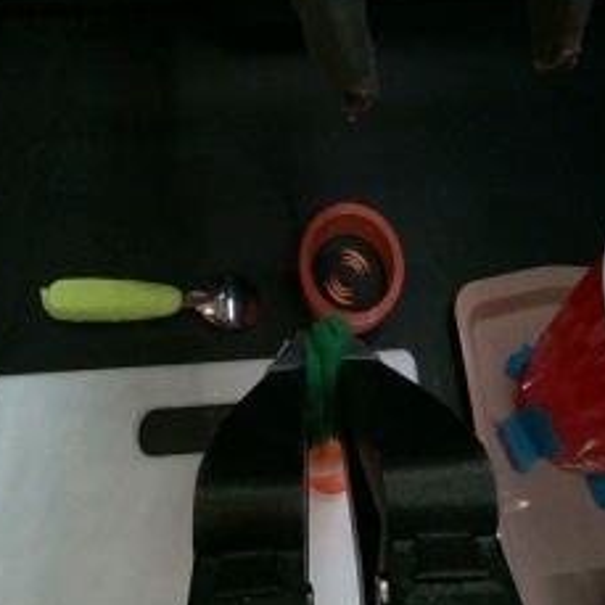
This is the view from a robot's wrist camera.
- One statement says the yellow-green handle is right of the image centre; another says it is left. Which should be accepted, the second or the first?
1: the first
2: the second
- 2
- Coming at the yellow-green handle from the side opposite the red cup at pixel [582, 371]: is that the left or right in the camera image?
1: left
2: right
- 1
- Suppose the red cup and a cup placed at the exact middle of the image trade positions. Which way does the cup travel, left or right?
1: right
2: left
- 1
